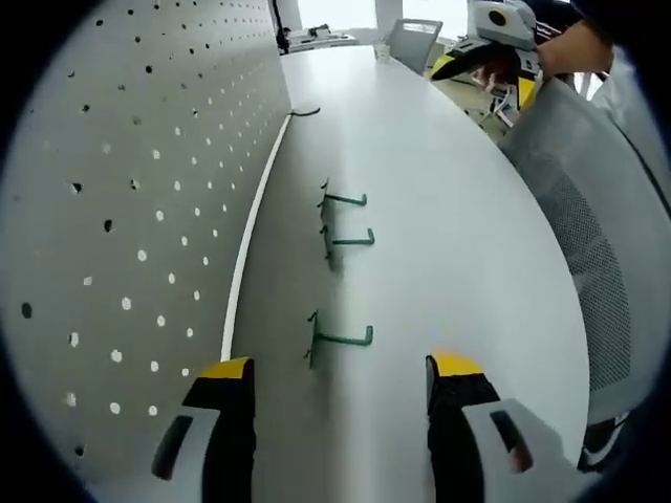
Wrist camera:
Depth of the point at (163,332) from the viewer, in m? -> Approximately 0.087 m.
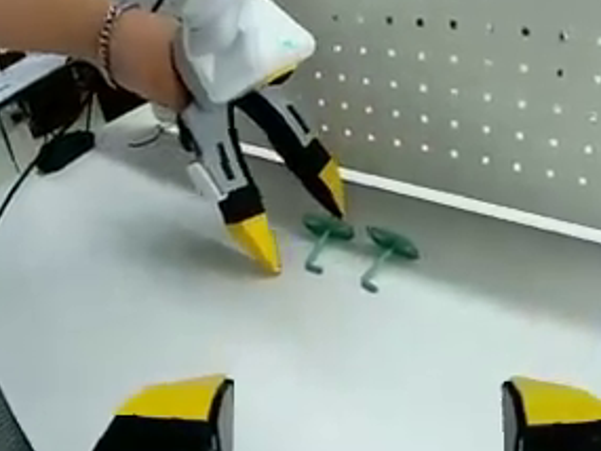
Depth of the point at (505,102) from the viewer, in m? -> Approximately 0.279 m.
